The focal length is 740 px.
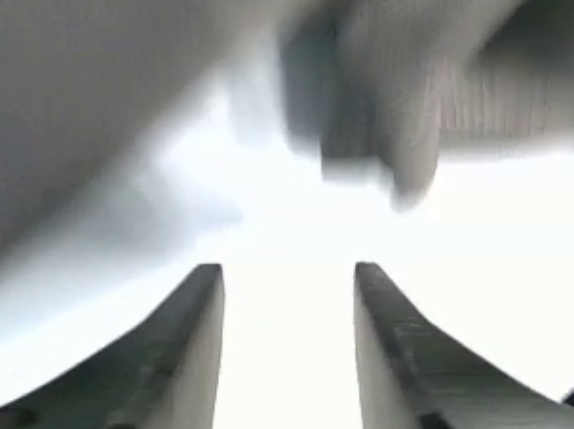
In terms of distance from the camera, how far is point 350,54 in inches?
5.76

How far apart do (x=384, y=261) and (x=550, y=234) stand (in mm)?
69

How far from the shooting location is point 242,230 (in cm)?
16.3

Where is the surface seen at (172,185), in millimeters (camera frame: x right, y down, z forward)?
(-23, -6, 149)

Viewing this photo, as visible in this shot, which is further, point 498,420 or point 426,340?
point 426,340

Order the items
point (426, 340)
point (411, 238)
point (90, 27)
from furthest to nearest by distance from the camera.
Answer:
point (411, 238), point (90, 27), point (426, 340)

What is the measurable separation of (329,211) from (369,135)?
0.087ft

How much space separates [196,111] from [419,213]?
0.075 metres

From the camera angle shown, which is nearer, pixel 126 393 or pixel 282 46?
pixel 126 393

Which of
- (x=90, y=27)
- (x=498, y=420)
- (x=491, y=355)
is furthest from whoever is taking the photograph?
(x=491, y=355)

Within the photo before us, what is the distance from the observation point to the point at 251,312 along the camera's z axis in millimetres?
175

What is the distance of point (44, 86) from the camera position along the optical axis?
123 millimetres

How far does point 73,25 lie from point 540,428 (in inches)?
3.68

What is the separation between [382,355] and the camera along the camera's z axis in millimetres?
107

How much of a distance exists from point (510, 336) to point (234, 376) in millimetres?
107

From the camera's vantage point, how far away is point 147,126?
135mm

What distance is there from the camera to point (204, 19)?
13.3 centimetres

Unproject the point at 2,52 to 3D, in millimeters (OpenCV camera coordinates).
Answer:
(-46, -26, 117)

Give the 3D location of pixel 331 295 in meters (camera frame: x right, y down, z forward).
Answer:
(0.011, 0.020, 0.188)

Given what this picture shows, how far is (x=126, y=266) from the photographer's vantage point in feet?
0.495

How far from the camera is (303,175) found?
16.7cm

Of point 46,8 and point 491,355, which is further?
point 491,355

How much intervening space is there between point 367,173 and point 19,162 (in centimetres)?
8.0
